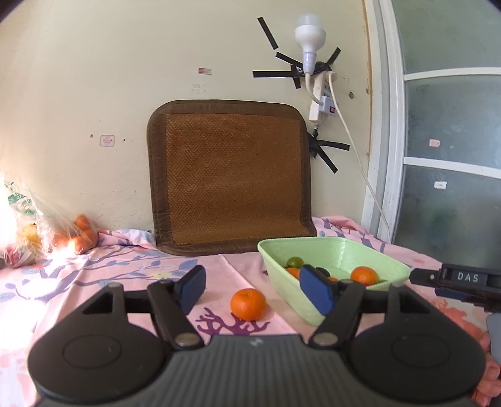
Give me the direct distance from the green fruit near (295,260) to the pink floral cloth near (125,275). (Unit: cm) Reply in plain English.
It's about 24.2 centimetres.

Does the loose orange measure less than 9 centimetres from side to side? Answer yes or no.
Yes.

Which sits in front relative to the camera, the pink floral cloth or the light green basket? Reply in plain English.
The pink floral cloth is nearer.

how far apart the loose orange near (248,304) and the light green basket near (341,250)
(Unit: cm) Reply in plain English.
Somewhere around 21.0 centimetres.

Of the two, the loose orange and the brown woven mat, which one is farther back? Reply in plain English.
That would be the brown woven mat.

